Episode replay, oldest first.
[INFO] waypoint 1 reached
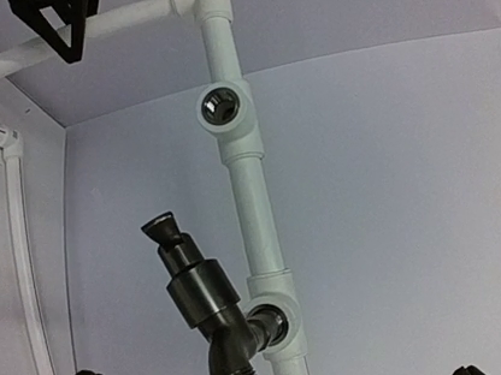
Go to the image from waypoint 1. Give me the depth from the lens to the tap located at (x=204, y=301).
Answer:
18.6 cm
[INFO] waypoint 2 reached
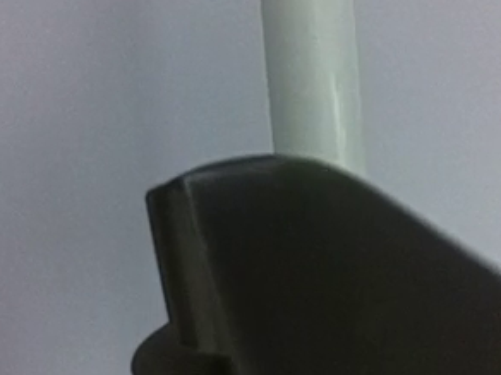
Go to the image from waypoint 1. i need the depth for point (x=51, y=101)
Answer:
70.8 cm
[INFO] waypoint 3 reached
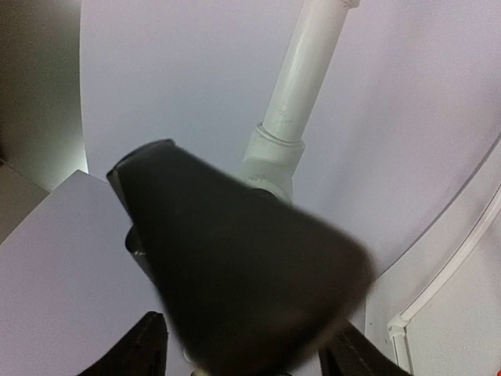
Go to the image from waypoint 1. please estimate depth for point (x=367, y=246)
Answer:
61.1 cm
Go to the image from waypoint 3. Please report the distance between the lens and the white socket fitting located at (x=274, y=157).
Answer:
15.4 cm
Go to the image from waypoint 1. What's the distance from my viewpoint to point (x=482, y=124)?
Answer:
64.0 cm
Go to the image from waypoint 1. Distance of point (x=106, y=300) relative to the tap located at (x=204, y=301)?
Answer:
53.9 cm
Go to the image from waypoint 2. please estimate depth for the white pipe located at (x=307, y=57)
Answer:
14.3 cm
